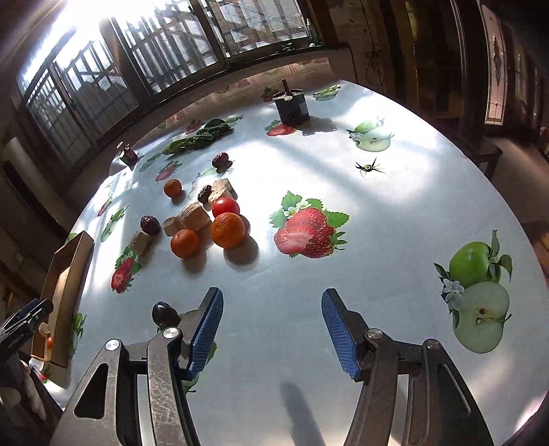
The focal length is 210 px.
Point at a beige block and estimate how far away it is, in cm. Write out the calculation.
Position in the image: (193, 215)
Opposite edges: (183, 224), (204, 209)
Apparent size = √((204 - 183)² + (224 - 209)²) = 26 px
Actual size ≈ 3.0 cm
Distance from the camera = focal length · actual size / apparent size = 210 · 3.0 / 26 = 24.2 cm
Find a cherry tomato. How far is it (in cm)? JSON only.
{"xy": [223, 205], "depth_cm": 22.3}
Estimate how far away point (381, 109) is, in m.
0.257
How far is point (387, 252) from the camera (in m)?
0.157
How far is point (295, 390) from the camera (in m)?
0.117
